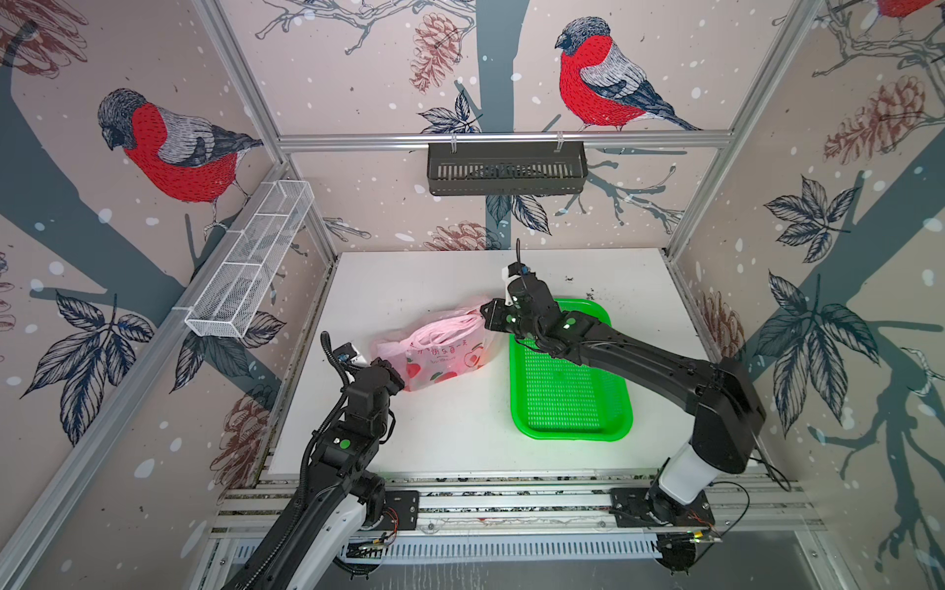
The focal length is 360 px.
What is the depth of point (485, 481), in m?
0.806
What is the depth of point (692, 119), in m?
0.932
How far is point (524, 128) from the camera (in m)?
0.983
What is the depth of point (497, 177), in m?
1.096
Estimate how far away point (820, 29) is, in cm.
73.2
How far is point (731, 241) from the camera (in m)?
0.988
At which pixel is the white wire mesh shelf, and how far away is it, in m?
(246, 262), 0.794 m
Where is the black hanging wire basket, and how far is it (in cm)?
(469, 169), 110.3 cm
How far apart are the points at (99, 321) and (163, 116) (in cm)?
38.1
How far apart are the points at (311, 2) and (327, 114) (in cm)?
23.9
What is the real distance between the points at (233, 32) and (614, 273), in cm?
119.7
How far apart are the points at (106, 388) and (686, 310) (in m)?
1.321
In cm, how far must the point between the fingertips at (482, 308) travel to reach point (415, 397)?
29.6
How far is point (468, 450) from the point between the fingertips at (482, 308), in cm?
33.1
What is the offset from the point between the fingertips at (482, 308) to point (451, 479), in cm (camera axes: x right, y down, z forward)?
-7.0, 38.8, -1.2
